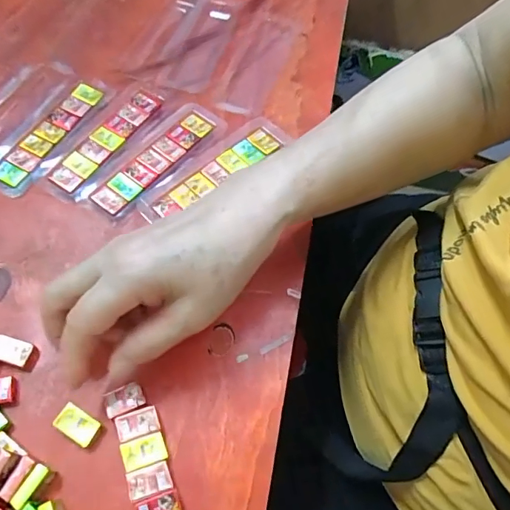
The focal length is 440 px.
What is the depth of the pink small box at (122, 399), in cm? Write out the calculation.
Edges: (105, 408), (143, 392)
Physical size ≈ 2.6 cm
Apparent size = sqrt((143 - 105)^2 + (408 - 392)^2) = 41 px
Distance = focal length * physical size / apparent size = 440 * 2.6 / 41 = 27.9 cm
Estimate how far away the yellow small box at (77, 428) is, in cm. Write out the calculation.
Edges: (59, 413), (95, 438)
Physical size ≈ 2.7 cm
Apparent size = sqrt((95 - 59)^2 + (438 - 413)^2) = 44 px
Distance = focal length * physical size / apparent size = 440 * 2.7 / 44 = 27.0 cm
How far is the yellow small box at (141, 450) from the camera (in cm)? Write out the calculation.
Edges: (122, 459), (166, 444)
Physical size ≈ 2.8 cm
Apparent size = sqrt((166 - 122)^2 + (459 - 444)^2) = 46 px
Distance = focal length * physical size / apparent size = 440 * 2.8 / 46 = 26.8 cm
